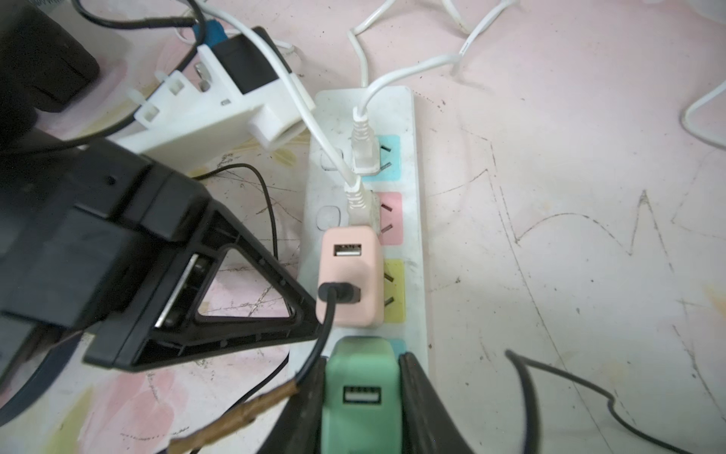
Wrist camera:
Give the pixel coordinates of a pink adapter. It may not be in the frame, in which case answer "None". (x=350, y=271)
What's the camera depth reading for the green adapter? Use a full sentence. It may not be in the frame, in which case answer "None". The z-distance from the camera to the green adapter is 3.4 inches.
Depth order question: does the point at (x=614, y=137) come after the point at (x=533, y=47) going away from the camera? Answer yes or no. No.
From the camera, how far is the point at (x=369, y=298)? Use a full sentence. The camera is separated from the point at (x=369, y=298) by 4.2 inches.
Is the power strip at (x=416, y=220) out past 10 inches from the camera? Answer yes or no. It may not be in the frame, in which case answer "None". No.
